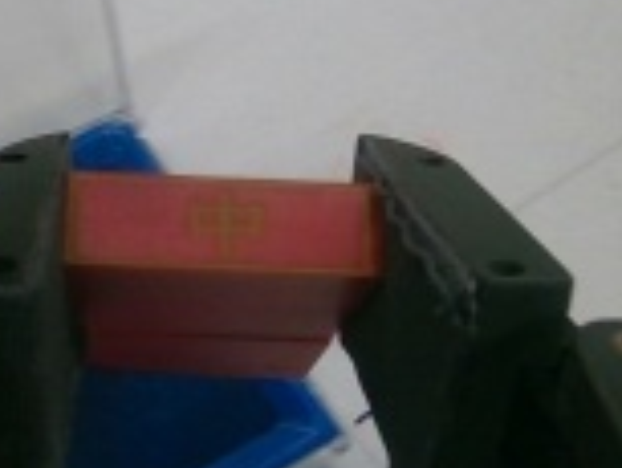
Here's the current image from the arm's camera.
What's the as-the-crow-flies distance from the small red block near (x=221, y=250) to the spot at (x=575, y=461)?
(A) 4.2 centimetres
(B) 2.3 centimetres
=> A
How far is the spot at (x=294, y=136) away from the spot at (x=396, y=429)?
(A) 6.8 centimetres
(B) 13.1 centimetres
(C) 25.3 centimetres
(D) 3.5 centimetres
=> B
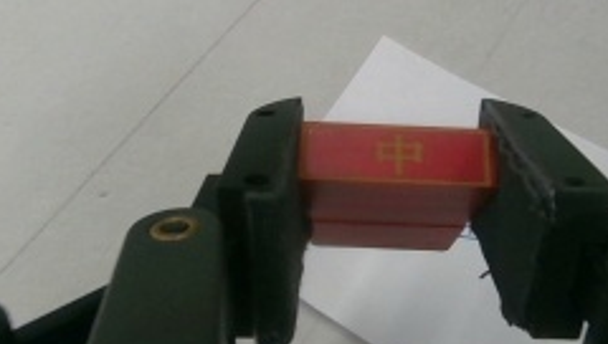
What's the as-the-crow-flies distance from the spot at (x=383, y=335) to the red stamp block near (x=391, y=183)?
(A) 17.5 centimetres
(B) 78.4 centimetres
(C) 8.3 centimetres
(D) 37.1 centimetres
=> C
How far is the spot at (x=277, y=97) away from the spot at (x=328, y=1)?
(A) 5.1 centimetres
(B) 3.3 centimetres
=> A
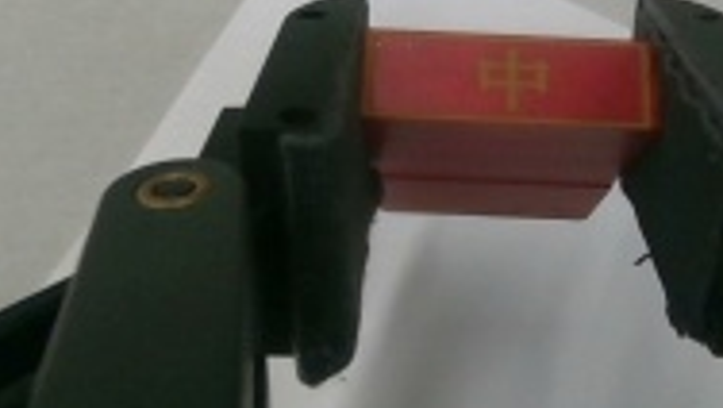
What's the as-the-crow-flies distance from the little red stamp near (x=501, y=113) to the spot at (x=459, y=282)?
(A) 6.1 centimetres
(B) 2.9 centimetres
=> A
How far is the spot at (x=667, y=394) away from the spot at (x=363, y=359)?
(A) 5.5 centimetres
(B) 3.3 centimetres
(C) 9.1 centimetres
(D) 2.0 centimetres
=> A
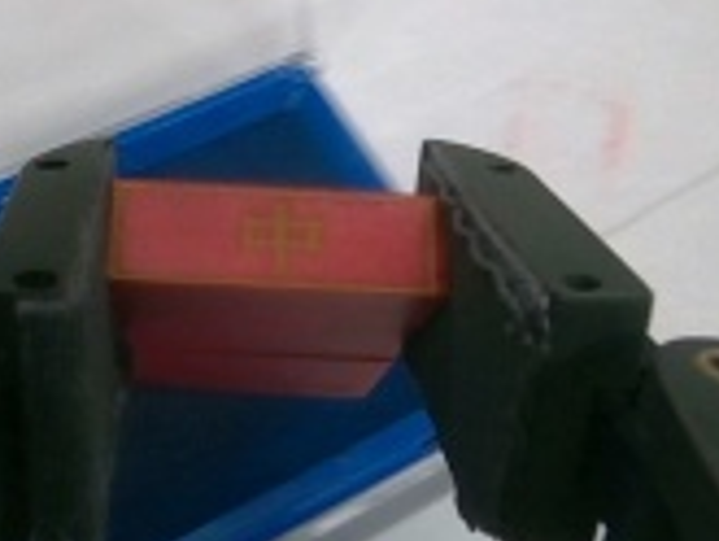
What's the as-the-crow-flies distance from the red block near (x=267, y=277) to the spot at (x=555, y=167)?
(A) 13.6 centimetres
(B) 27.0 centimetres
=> A
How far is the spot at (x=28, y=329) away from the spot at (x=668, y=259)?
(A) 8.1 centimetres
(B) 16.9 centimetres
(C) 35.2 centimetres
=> B
